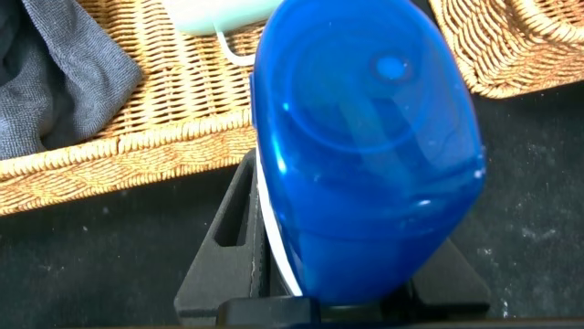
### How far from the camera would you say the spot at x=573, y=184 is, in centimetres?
Maybe 20.9 cm.

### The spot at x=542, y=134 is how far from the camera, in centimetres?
Estimated at 21.9 cm.

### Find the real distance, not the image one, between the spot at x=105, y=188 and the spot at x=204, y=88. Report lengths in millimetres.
98 mm or so.

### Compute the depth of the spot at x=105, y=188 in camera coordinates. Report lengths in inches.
I'd say 7.7 in.

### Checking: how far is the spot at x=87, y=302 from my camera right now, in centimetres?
Depth: 18.4 cm.

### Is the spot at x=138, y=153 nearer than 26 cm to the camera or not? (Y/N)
Y

